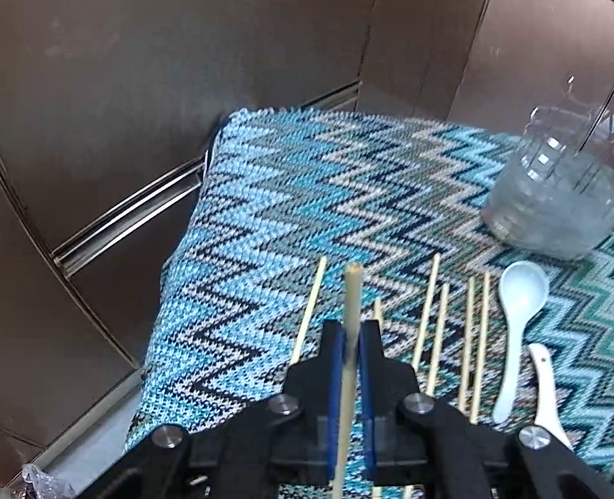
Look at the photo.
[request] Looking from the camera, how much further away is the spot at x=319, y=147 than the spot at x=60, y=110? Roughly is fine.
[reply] 152 mm
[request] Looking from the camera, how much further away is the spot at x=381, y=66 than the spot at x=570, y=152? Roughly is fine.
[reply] 395 mm
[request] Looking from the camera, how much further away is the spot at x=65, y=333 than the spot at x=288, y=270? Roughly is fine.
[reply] 96 mm
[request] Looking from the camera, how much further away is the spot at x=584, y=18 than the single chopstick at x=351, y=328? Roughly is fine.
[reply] 520 mm
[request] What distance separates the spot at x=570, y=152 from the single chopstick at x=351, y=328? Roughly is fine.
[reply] 261 mm
